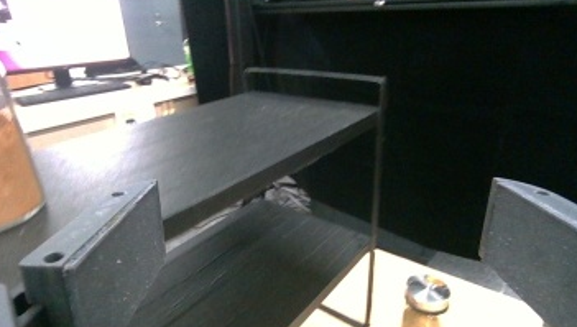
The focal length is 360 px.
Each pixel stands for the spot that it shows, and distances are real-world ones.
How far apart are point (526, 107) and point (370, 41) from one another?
53.5cm

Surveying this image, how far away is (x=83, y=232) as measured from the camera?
0.218 feet

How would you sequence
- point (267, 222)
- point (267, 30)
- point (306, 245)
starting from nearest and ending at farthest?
point (306, 245), point (267, 222), point (267, 30)

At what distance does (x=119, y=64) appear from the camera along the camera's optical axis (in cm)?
194.8

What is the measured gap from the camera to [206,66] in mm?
1561

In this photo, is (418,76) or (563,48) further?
(418,76)

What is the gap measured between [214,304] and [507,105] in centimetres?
106.6

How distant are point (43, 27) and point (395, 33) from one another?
1.509 metres

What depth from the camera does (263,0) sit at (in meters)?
1.486

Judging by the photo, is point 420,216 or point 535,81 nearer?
point 535,81

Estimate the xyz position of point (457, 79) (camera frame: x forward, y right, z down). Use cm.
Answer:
(113.1, 53.1, -26.3)

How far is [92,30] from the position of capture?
1714mm

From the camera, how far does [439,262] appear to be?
143.4cm

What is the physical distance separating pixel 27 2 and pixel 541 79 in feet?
6.409

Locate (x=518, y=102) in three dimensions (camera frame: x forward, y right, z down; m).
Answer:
(1.051, 0.671, -0.177)

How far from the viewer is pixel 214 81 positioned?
1599 mm

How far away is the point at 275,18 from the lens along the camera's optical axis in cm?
148.0
